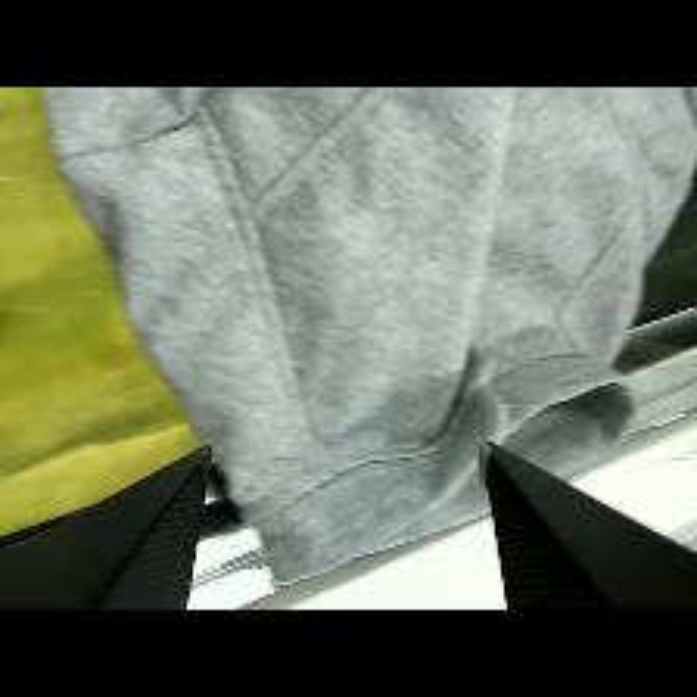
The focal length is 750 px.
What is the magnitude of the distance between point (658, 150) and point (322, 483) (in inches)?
9.22

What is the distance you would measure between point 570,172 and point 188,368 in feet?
0.64

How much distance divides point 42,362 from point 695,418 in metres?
0.35

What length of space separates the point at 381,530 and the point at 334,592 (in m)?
0.04

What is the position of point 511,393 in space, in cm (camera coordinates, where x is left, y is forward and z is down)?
(-8.5, 34.2, 1.5)

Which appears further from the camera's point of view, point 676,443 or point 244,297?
point 676,443

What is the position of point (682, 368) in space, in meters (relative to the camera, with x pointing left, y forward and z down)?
(-0.198, 0.413, 0.005)

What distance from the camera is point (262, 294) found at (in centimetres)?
27.8

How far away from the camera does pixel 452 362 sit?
12.66 inches

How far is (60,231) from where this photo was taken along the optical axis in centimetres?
26.3

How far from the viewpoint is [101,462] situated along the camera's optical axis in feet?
0.94

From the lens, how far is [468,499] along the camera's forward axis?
36.2 cm

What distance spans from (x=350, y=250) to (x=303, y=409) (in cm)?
7.2

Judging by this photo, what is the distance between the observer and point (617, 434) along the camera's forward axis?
375 millimetres

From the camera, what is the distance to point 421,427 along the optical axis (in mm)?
336

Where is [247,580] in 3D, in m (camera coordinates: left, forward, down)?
(0.034, 0.324, 0.095)

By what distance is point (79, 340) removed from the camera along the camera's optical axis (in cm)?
27.3

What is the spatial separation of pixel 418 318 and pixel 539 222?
8.6 cm

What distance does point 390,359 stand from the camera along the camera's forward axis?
310 millimetres

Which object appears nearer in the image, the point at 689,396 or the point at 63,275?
the point at 63,275
